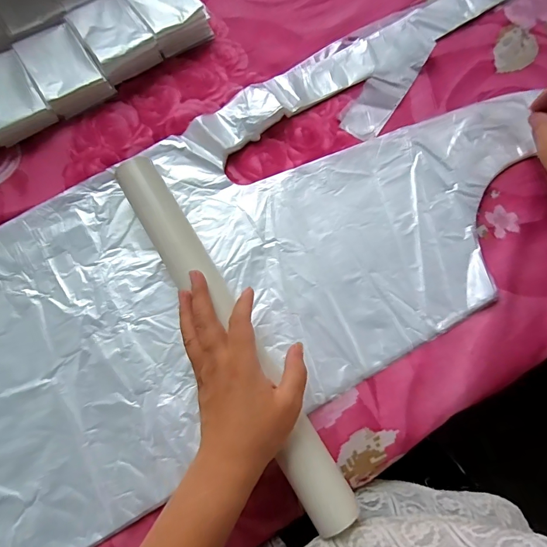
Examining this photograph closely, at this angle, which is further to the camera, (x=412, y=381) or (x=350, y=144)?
(x=350, y=144)

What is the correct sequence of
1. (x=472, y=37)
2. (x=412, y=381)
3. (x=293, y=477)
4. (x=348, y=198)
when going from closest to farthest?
1. (x=293, y=477)
2. (x=412, y=381)
3. (x=348, y=198)
4. (x=472, y=37)

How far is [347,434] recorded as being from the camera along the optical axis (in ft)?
1.075

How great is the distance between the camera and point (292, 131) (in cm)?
40.3

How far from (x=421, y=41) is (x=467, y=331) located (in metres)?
0.313

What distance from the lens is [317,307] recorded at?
35.2 centimetres

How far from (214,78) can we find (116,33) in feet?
0.353

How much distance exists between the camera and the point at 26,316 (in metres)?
0.353

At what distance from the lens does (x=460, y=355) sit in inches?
13.22

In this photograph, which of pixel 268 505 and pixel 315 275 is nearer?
pixel 268 505

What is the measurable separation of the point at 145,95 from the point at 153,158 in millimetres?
86

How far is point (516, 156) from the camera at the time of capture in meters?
0.383

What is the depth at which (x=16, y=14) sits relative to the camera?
1.339 ft

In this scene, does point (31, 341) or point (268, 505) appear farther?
point (31, 341)

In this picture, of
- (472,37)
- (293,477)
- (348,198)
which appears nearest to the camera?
(293,477)

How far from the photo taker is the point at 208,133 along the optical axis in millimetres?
392

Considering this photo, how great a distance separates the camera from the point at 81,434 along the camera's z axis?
331mm

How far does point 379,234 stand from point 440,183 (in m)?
0.080

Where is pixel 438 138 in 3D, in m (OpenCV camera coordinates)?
(0.169, -0.138, 0.387)

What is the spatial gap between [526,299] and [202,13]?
443 mm

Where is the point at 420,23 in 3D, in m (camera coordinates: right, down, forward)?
(0.162, -0.274, 0.420)

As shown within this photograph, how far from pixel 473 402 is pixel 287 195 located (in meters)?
0.260

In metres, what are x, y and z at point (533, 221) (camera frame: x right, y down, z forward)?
(0.252, -0.050, 0.363)
